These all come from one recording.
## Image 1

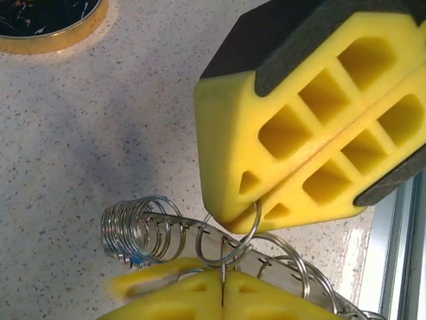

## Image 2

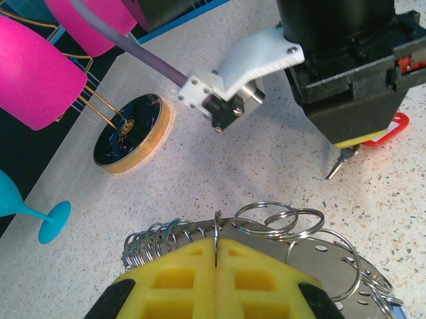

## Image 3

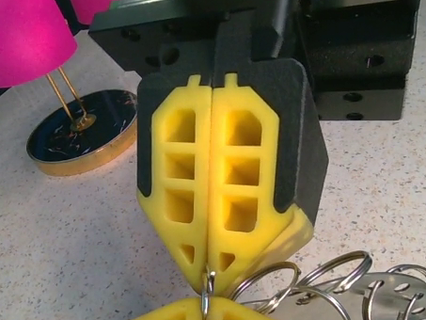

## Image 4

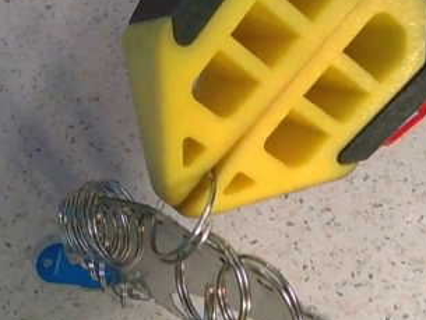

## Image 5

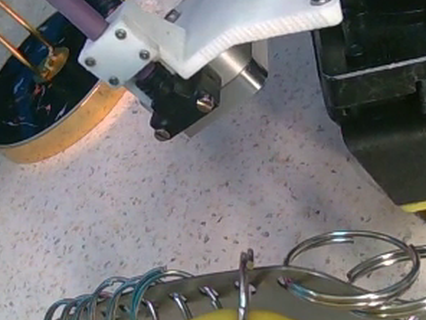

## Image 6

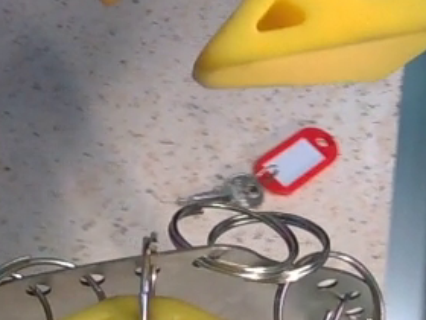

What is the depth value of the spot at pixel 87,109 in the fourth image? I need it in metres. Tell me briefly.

0.336 m or so.

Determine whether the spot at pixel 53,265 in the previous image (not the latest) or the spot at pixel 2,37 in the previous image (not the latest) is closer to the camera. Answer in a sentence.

I'd say the spot at pixel 53,265 in the previous image (not the latest).

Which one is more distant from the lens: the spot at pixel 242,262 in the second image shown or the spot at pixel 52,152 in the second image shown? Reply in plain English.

The spot at pixel 52,152 in the second image shown, by depth.

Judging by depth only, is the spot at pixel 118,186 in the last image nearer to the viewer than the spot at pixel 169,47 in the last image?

Yes

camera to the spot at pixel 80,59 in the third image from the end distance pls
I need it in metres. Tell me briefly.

Depth: 0.354 m.

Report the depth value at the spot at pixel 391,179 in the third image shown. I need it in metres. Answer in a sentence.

That's 0.307 m.

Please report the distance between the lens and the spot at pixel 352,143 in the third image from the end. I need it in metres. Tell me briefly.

Approximately 0.110 m.

